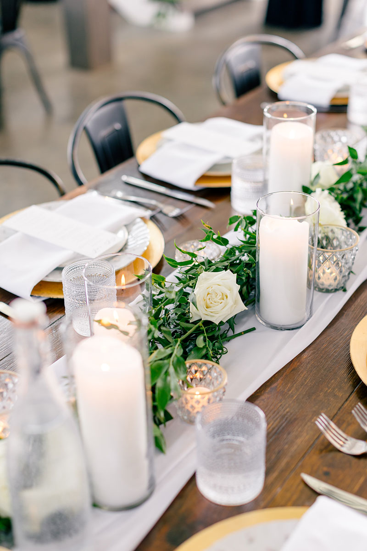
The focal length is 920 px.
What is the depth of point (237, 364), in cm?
104.4
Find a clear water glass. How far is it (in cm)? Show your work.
Position in the image: (230, 452)
Opposite edges: (229, 504), (232, 400)
Size in the image = √((232 − 229)² + (504 − 400)²) = 104 px
Real size ≈ 10.2 cm
Distance = focal length × real size / size in the image = 920 × 10.2 / 104 = 90.2 cm
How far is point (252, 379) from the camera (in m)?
1.021
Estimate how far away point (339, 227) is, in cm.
117.6
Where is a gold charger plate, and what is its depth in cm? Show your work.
Position in the image: (201, 181)
Opposite edges: (140, 145), (230, 187)
Size in the image = √((230 − 140)² + (187 − 145)²) = 99 px
Real size ≈ 16.6 cm
Distance = focal length × real size / size in the image = 920 × 16.6 / 99 = 154.3 cm
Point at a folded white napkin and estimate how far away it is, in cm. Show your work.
Position in the image: (199, 148)
Opposite edges: (141, 171), (261, 126)
Size in the image = √((261 − 141)² + (171 − 126)²) = 128 px
Real size ≈ 21.0 cm
Distance = focal length × real size / size in the image = 920 × 21.0 / 128 = 150.9 cm
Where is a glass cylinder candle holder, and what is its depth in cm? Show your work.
Position in the image: (113, 406)
Opposite edges: (104, 303), (124, 508)
Size in the image = √((124 − 104)² + (508 − 303)²) = 206 px
Real size ≈ 19.0 cm
Distance = focal length × real size / size in the image = 920 × 19.0 / 206 = 84.9 cm
